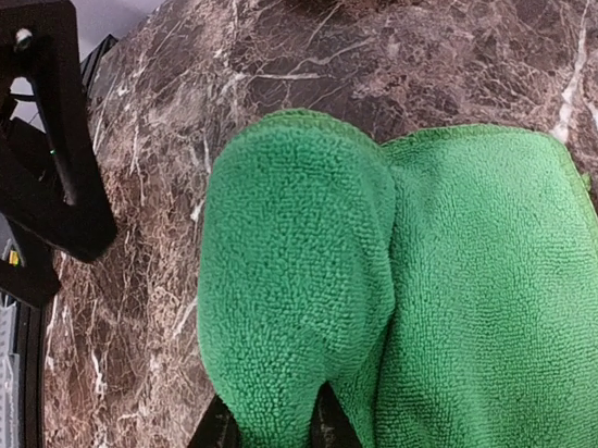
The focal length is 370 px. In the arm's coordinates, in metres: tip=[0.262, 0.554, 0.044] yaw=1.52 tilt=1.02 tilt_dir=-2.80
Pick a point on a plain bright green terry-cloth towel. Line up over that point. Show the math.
Plain bright green terry-cloth towel: at (424, 273)
Spot straight below the gripper: (325, 393)
Offset right in the image: about 0.041 m
Offset up in the image: about 0.033 m
Image right, in the arm's axes = (cos(yaw), sin(yaw)) = (cos(1.52), sin(1.52)) = (0.051, 0.999)
Image up, in the arm's axes = (-sin(yaw), cos(yaw)) = (-0.999, 0.051)
Move = offset right * image right + offset up * image up = 0.041 * (0.051, 0.999) + 0.033 * (-0.999, 0.051) = (-0.031, 0.043) m
Target = tip + move = (0.262, 0.554) + (-0.031, 0.043) = (0.231, 0.597) m
Length of the move = sqrt((-0.031)^2 + 0.043^2) = 0.053 m
Lined up to begin with (within 0.02 m)? 0.053 >= 0.02, so no
